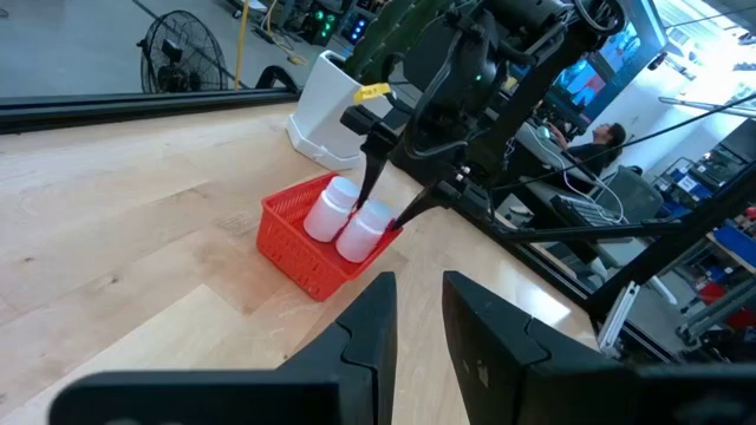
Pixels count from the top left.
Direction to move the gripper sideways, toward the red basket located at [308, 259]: left.
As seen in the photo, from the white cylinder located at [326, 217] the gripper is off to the right.
